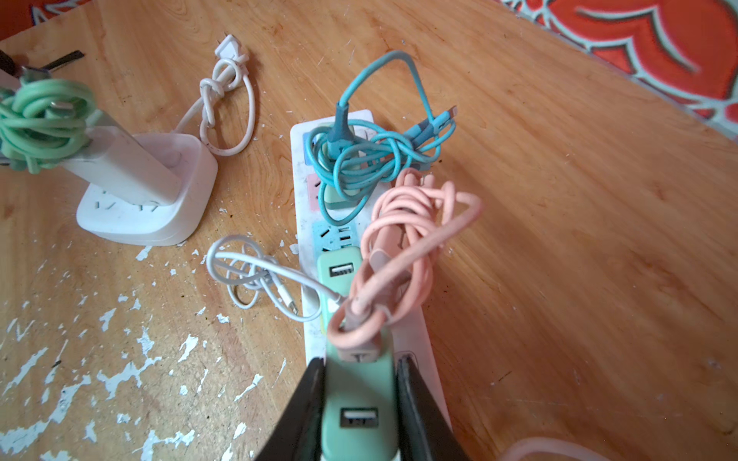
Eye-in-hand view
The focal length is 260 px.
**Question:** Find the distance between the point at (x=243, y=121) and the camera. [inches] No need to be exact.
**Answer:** 11

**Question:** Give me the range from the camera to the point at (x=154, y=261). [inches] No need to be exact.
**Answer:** 9

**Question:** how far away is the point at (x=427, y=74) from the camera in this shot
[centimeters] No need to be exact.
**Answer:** 29

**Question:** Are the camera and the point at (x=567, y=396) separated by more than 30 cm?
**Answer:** no

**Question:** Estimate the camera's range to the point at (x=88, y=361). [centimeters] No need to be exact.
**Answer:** 20

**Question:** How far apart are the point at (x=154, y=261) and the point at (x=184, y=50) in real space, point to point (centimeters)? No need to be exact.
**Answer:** 28

